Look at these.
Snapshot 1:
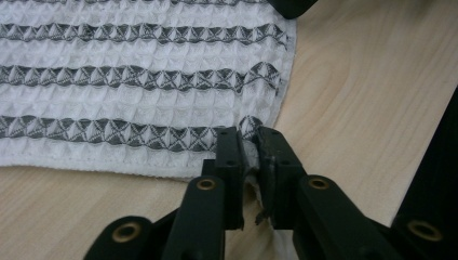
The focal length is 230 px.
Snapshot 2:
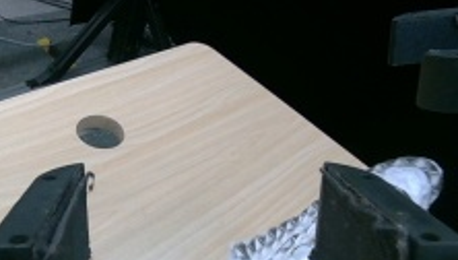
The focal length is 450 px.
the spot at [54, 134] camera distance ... 41.8 cm
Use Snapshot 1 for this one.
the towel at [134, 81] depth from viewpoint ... 12.8 cm
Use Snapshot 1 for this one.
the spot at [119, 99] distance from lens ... 12.3 cm
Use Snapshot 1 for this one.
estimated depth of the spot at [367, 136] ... 11.2 cm
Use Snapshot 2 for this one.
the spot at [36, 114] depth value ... 42.9 cm
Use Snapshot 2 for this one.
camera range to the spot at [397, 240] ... 7.4 cm
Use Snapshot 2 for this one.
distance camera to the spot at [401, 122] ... 108.6 cm
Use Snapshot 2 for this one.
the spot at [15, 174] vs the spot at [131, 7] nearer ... The spot at [15, 174]
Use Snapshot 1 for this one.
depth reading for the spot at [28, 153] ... 11.4 cm
